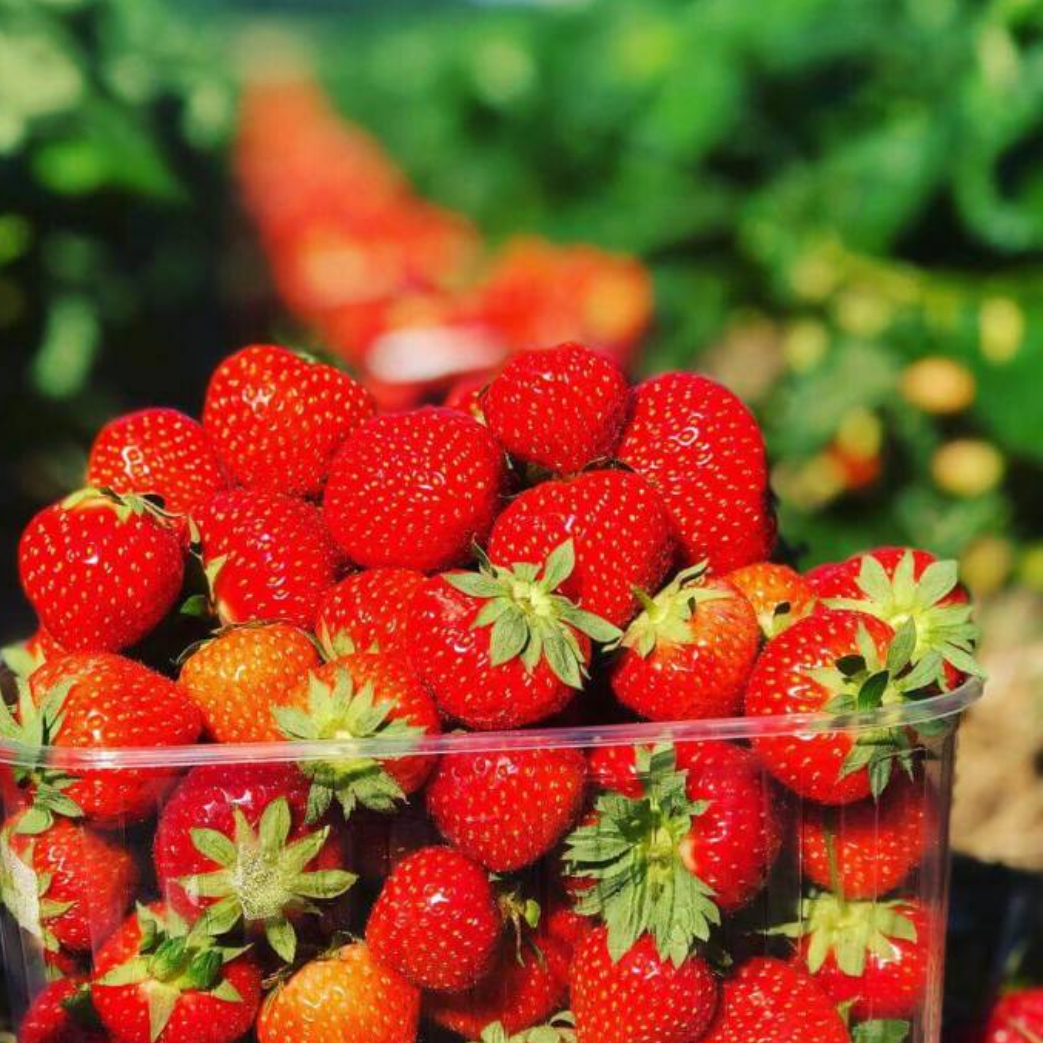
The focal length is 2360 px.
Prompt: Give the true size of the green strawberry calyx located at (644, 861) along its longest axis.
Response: 3.8 centimetres

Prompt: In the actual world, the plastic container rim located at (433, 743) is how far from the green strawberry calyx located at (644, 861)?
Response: 4.4 centimetres

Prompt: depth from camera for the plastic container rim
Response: 41.1 centimetres

